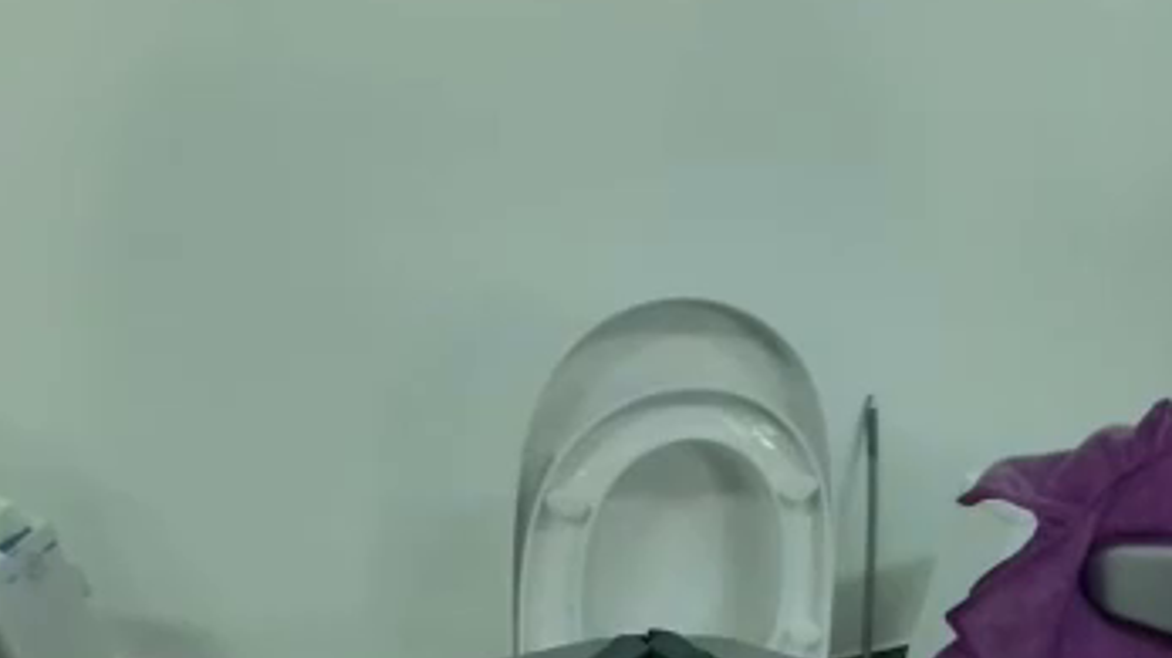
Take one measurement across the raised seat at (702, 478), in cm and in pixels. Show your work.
True size ≈ 34.7 cm
Edge pixels: (517, 472), (824, 482)
Apparent size = √((824 − 517)² + (482 − 472)²) = 307 px
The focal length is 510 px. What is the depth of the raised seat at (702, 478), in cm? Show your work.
Distance from the camera = focal length × true size ÷ apparent size = 510 × 34.7 ÷ 307 = 57.6 cm
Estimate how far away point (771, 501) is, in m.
0.573
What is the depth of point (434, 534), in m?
0.918
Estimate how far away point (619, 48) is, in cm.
73.5
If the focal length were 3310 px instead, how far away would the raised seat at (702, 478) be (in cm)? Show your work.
Distance from the camera = focal length × true size ÷ apparent size = 3310 × 34.7 ÷ 307 = 374.1 cm
